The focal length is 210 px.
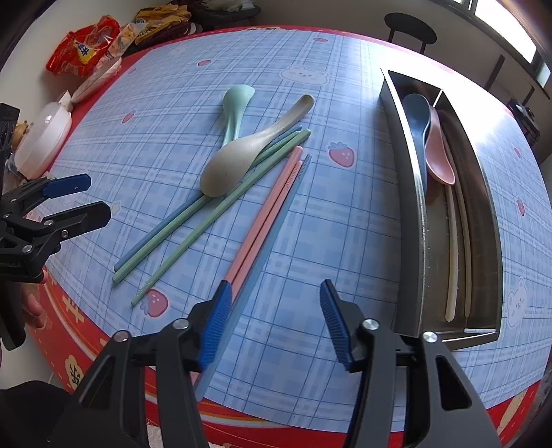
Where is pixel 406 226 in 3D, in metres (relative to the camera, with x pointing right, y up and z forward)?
(0.100, 0.002, 0.138)

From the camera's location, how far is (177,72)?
0.28 metres

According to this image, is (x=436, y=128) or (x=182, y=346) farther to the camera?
(x=436, y=128)

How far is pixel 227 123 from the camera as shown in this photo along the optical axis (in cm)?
19.6

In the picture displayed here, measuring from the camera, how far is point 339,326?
78 millimetres

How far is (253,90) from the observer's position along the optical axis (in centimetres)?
21.3

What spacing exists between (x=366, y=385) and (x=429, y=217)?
16.3cm

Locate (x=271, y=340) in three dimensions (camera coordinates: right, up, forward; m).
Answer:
(-0.002, -0.078, 0.135)

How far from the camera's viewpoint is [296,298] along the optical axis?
0.14 metres

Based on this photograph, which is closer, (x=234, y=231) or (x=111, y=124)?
(x=234, y=231)

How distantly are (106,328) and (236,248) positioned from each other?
162mm

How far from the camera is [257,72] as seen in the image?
0.791 ft

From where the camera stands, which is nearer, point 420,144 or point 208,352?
point 208,352

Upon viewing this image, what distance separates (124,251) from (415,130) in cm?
31.7

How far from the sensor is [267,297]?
0.477ft

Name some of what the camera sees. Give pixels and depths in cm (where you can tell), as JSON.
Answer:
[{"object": "mint spoon", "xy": [234, 107], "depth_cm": 19.5}, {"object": "steel utensil tray", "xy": [410, 192], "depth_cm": 13.1}, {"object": "pink spoon", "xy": [440, 161], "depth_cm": 15.3}, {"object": "grey-green spoon", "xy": [234, 165], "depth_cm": 16.2}, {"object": "blue spoon", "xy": [417, 116], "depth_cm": 17.3}, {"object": "white lidded bowl", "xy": [41, 137]}]

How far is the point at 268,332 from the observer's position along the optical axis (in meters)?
0.14

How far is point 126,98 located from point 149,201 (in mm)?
290
